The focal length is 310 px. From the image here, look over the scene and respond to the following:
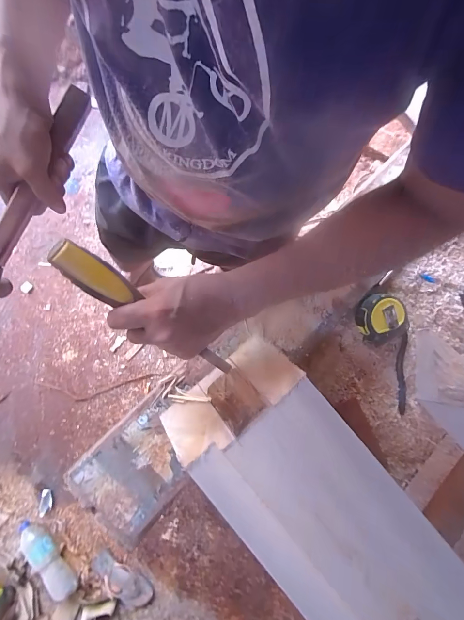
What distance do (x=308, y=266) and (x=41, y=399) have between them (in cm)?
124.1

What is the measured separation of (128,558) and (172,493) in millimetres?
1036

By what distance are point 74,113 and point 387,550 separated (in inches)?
24.70

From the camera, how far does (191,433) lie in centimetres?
37.6

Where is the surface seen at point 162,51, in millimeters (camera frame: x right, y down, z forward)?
(-51, -188, 224)

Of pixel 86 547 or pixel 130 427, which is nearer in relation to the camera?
pixel 130 427

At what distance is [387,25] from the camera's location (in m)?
0.138

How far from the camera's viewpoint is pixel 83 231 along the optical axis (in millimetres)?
1270

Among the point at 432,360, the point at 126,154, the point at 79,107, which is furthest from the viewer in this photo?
the point at 432,360

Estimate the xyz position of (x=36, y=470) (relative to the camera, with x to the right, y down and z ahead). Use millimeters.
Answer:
(-725, 594, 1139)

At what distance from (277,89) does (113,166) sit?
1.241ft

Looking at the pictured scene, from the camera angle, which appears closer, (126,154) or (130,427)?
(126,154)

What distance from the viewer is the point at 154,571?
113.6 cm

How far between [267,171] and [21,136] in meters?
0.261

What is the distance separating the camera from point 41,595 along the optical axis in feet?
3.465

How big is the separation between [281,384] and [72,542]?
4.073 feet

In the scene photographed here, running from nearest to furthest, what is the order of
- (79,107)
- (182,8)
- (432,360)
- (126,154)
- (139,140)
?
(182,8)
(139,140)
(126,154)
(79,107)
(432,360)

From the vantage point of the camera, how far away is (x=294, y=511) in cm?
35.3

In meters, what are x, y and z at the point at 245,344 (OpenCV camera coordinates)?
(0.019, 0.048, 0.431)

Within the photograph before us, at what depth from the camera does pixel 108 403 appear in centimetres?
119.2

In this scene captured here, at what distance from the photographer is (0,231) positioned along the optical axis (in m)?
0.349

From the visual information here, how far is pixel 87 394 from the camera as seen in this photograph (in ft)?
3.880
